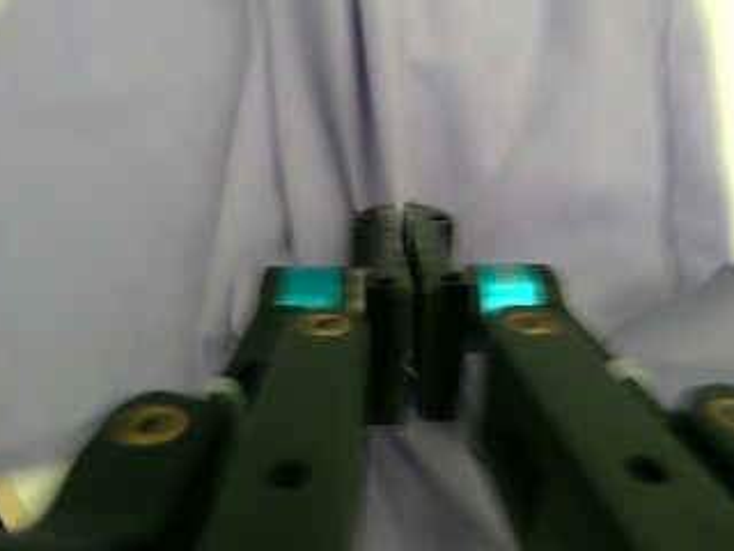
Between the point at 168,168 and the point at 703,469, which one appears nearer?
the point at 703,469

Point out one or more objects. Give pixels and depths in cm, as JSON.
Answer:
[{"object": "purple garment", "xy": [159, 173], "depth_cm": 14.7}]

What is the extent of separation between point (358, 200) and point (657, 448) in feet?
0.32

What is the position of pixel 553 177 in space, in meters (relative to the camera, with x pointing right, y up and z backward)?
(0.055, 0.029, -0.148)

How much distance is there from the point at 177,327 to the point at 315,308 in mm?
71

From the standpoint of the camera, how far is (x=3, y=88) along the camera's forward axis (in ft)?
0.47

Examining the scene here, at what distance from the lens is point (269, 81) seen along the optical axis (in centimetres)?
14.4

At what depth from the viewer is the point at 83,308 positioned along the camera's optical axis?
0.14 metres

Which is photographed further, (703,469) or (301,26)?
(301,26)

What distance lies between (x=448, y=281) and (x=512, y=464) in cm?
3.3

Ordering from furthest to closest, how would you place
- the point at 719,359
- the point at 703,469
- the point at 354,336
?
the point at 719,359
the point at 354,336
the point at 703,469

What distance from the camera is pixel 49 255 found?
0.14 m

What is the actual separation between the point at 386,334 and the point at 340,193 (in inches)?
2.46

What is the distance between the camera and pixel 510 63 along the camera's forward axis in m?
0.15

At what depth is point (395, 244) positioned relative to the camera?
0.335ft

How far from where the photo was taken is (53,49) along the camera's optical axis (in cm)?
14.8

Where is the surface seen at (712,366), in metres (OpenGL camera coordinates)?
(0.092, -0.024, -0.134)

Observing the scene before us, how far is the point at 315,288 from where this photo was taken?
9.1cm
